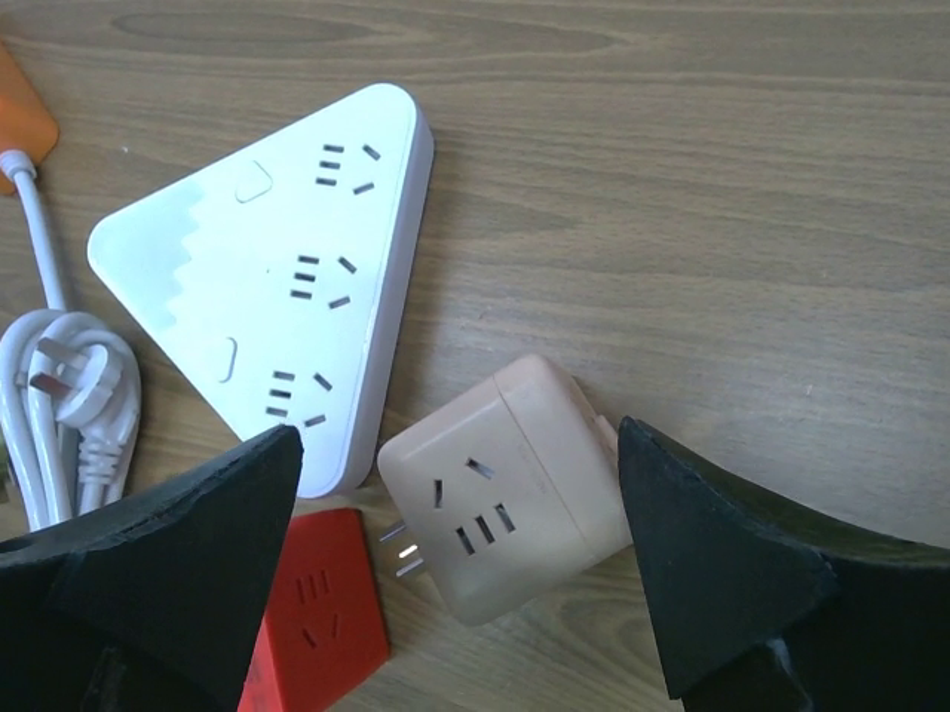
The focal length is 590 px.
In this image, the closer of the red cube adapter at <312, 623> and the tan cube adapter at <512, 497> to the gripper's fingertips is the tan cube adapter.
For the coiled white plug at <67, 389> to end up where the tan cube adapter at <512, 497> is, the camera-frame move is 17.1 cm right, 2.4 cm down and 7.7 cm back.
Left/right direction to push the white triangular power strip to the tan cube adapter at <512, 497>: right.
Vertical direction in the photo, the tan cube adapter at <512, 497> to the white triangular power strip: up.
